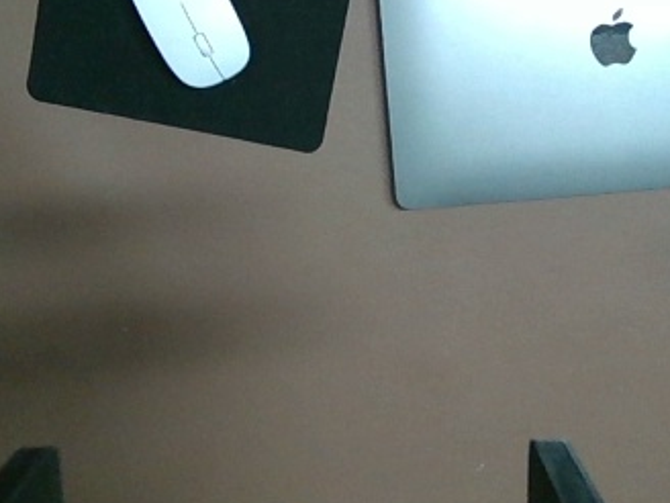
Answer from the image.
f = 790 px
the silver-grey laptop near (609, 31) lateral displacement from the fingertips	right: 7 in
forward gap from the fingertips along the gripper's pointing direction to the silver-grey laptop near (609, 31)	15 in
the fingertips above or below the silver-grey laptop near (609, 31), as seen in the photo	below
